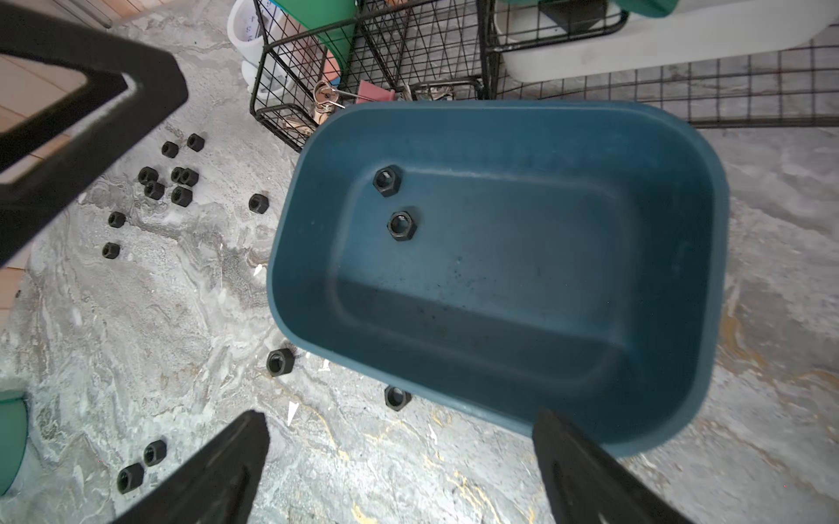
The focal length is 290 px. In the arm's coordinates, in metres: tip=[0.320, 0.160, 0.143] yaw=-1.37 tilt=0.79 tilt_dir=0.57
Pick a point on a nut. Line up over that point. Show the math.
Nut: at (400, 224)
Going straight down, the gripper lands at: (448, 393)
Offset right in the image ≈ -0.049 m
Offset up in the image ≈ 0.115 m
Image right, in the arm's axes = (cos(yaw), sin(yaw)) = (cos(-1.37), sin(-1.37)) = (0.199, -0.980)
Image up, in the arm's axes = (-sin(yaw), cos(yaw)) = (0.980, 0.199)
Move = offset right * image right + offset up * image up = -0.049 * (0.199, -0.980) + 0.115 * (0.980, 0.199) = (0.103, 0.071) m
Target = tip + move = (0.320, 0.160) + (0.103, 0.071) = (0.423, 0.231) m
Length of the move = sqrt(0.103^2 + 0.071^2) = 0.125 m
Lined up before moving (within 0.02 m)? 0.125 >= 0.02, so no
